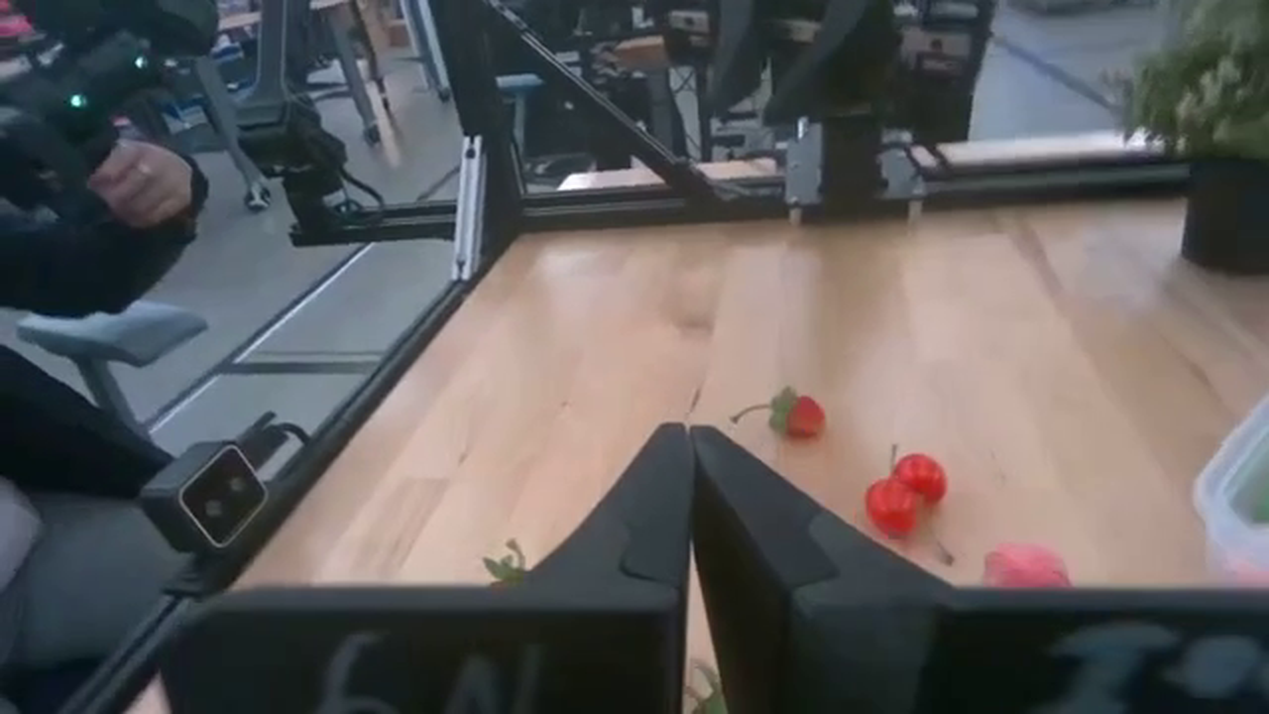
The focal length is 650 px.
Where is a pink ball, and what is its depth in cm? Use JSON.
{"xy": [1024, 566], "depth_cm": 26.2}
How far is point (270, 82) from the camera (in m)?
0.69
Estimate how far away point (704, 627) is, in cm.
28.6
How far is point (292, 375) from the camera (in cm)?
219.7
